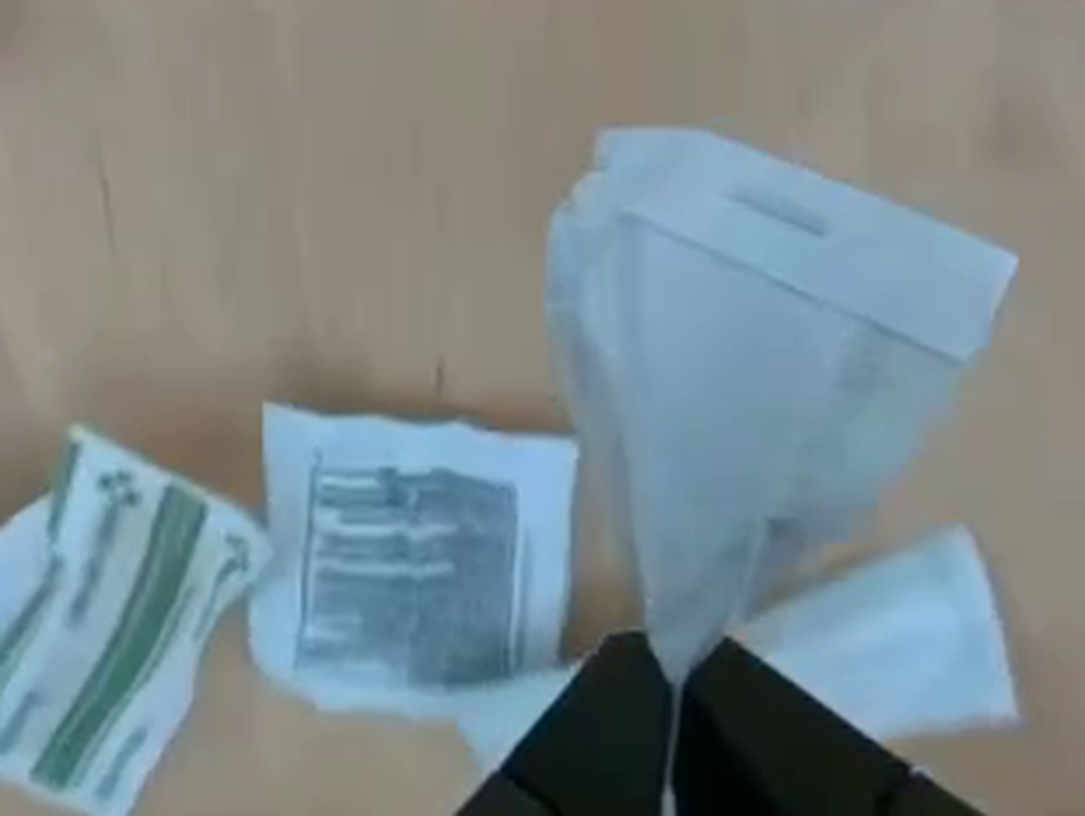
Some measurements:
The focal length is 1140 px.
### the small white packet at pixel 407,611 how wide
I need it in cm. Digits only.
4.9

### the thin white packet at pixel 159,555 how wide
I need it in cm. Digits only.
3.0

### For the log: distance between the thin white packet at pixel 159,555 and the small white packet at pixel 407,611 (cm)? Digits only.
4.2

